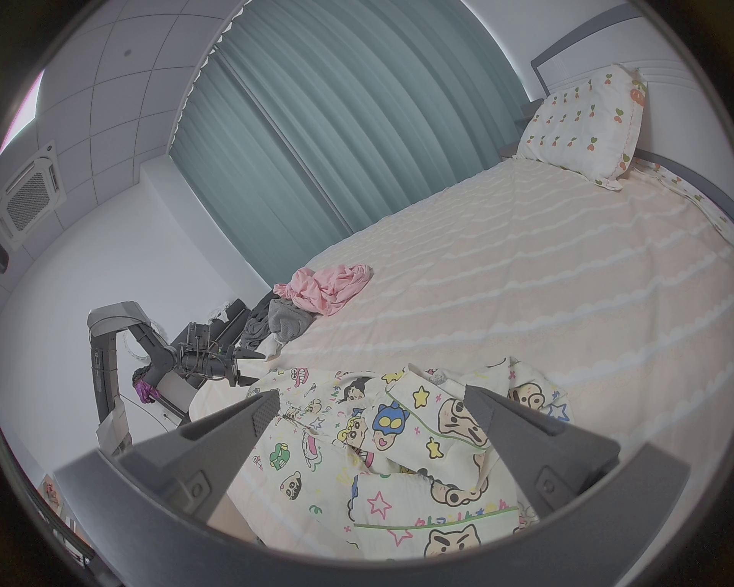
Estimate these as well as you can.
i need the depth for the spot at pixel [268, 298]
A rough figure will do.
94 centimeters.
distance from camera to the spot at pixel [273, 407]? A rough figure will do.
8 centimeters.
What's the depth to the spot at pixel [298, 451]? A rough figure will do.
23 centimeters.
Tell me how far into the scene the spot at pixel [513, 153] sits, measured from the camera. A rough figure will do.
85 centimeters.
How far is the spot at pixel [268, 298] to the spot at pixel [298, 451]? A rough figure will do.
84 centimeters.
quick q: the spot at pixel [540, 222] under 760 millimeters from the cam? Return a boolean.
True
